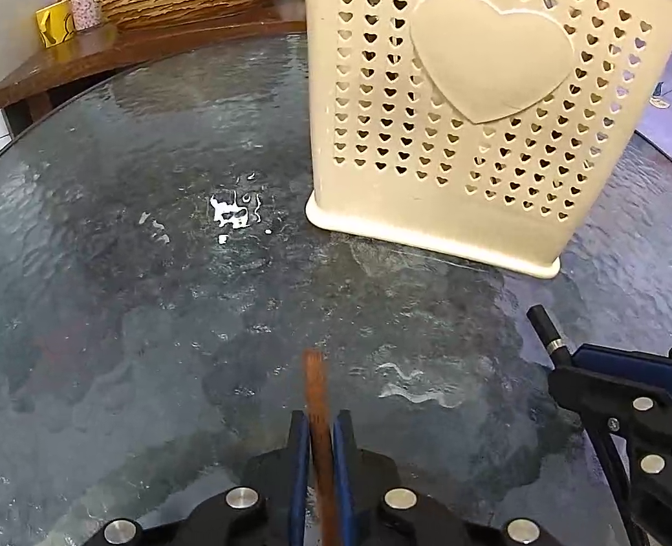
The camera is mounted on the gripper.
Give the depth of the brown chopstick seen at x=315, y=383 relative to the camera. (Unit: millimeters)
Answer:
About 133 millimeters from the camera.
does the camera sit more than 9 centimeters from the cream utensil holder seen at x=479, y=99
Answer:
yes
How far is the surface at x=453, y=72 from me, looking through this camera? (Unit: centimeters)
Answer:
Around 12.3 centimeters.
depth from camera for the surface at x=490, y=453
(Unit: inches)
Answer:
I'd say 4.9 inches.
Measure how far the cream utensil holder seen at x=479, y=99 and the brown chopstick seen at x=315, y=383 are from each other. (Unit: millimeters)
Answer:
Approximately 118 millimeters.
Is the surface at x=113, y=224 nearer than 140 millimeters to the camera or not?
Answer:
no
